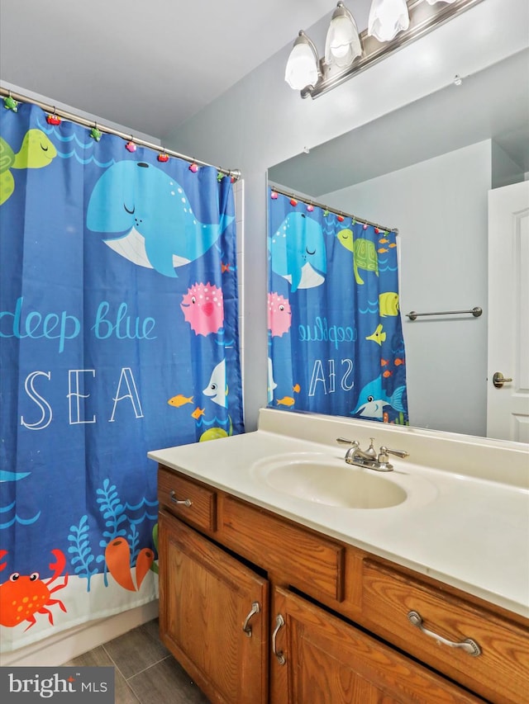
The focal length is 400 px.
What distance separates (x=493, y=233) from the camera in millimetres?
1083

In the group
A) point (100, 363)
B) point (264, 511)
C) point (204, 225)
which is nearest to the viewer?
point (264, 511)

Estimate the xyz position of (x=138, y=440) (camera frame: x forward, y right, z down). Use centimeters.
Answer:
(156, -50, 35)

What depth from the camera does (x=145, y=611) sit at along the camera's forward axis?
170 cm

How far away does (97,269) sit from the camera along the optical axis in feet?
4.82

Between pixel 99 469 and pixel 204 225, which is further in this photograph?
pixel 204 225

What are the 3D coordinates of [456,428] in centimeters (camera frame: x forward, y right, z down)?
(117, 57, 23)

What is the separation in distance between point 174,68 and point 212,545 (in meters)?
1.90

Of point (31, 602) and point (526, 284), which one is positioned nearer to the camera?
point (526, 284)

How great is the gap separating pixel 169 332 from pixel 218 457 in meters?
0.58

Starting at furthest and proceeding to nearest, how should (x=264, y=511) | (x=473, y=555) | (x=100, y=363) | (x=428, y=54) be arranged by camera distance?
1. (x=100, y=363)
2. (x=428, y=54)
3. (x=264, y=511)
4. (x=473, y=555)

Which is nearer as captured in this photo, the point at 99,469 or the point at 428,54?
the point at 428,54

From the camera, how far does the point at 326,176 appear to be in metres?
1.53

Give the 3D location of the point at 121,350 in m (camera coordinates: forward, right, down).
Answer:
(1.51, -0.55, -0.01)

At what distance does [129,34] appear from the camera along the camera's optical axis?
154cm

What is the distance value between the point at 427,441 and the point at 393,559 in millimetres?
546

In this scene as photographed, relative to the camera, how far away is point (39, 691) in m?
1.33

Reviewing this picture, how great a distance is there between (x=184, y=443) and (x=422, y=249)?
46.6 inches

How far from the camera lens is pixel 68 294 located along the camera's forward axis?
1.40m

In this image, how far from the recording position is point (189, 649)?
1.26 m

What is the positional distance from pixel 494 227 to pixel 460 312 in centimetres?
24

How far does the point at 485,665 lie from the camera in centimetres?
63

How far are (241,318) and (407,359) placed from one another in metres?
0.83
